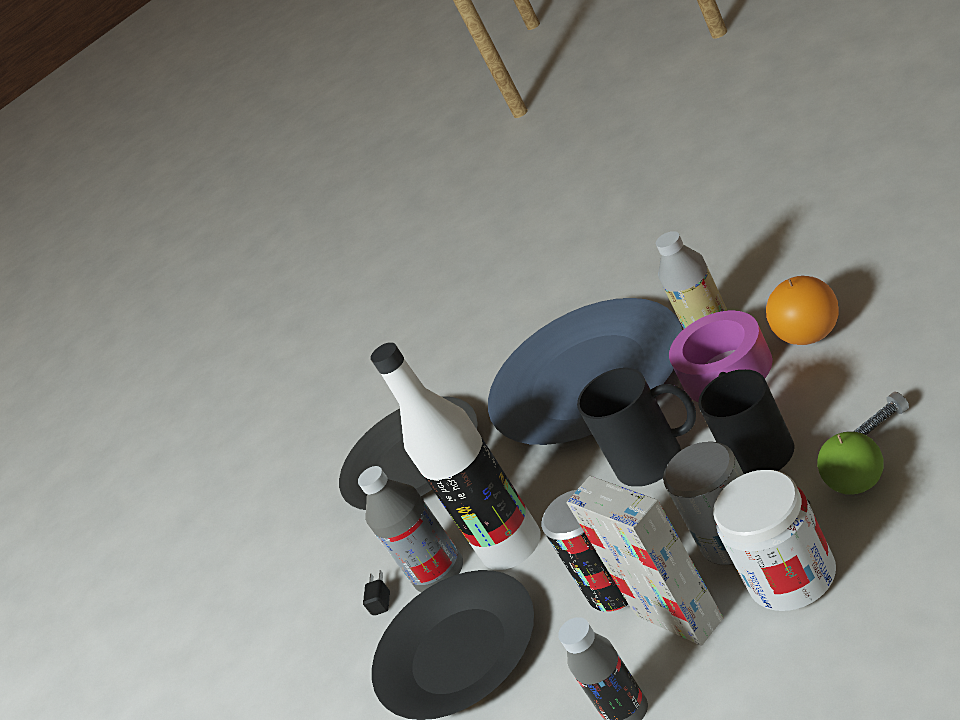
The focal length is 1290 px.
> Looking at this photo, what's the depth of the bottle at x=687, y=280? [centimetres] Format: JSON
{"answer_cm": 154}
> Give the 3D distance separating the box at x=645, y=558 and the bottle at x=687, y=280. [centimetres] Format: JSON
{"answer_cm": 46}
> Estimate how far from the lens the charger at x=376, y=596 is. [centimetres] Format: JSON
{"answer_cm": 147}
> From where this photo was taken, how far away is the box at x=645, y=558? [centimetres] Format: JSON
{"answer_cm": 118}
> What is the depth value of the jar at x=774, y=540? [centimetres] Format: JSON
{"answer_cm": 116}
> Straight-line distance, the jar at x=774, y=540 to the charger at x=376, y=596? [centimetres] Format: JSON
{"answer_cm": 50}
